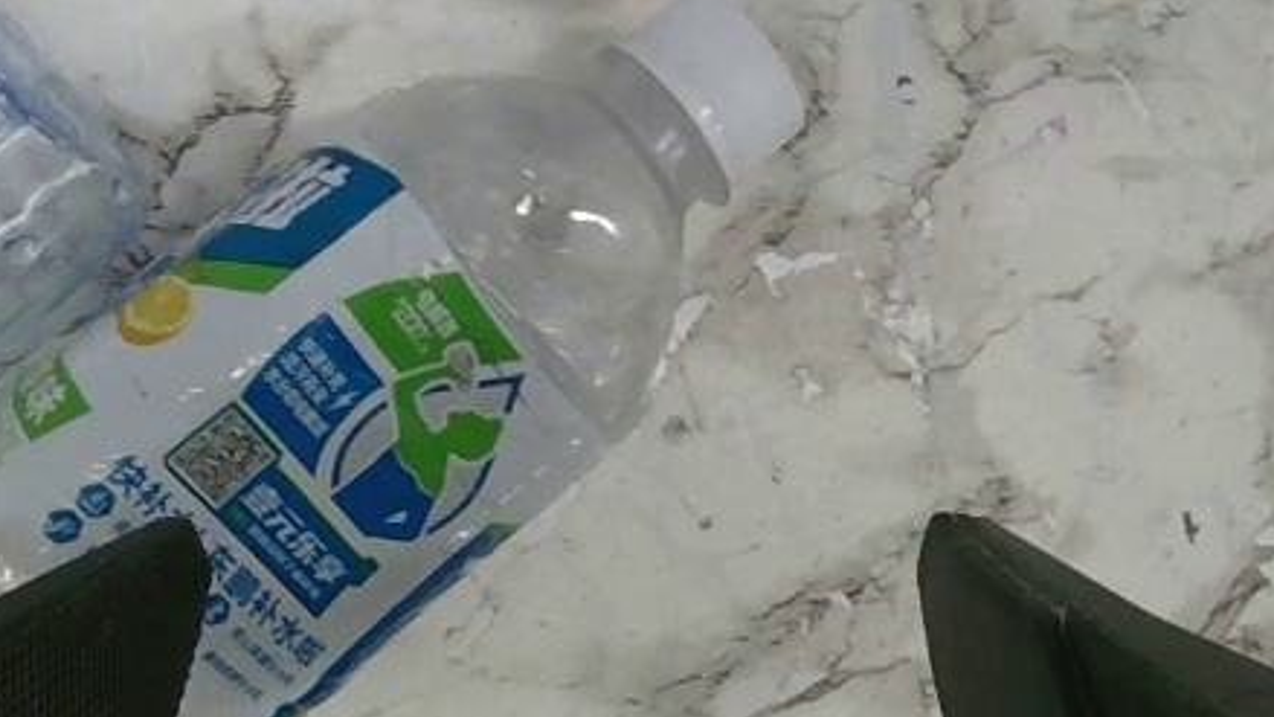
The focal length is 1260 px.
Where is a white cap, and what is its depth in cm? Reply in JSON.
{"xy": [706, 50], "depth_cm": 19.6}
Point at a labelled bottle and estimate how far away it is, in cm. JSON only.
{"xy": [367, 375], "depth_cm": 17.1}
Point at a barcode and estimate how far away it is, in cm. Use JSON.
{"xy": [222, 454], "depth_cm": 16.7}
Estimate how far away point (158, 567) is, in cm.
13.4
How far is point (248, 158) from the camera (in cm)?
22.1
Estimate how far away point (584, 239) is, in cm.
18.7
